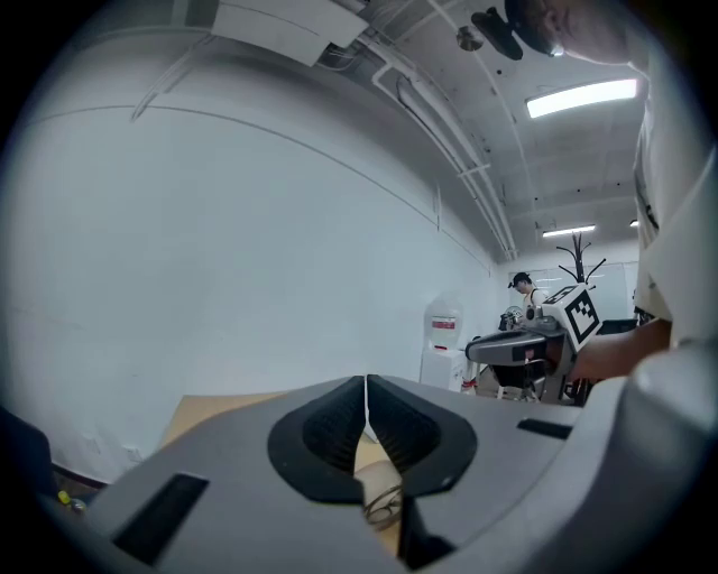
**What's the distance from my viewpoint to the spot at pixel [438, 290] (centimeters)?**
Approximately 163.7 centimeters.

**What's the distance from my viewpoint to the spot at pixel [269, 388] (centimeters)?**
Approximately 66.8 centimeters.

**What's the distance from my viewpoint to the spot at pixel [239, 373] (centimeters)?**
Approximately 59.7 centimeters.

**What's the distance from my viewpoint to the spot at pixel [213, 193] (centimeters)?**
Approximately 55.8 centimeters.

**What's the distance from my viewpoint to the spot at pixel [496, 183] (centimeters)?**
Approximately 186.0 centimeters.

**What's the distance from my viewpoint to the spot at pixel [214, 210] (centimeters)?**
Approximately 56.6 centimeters.

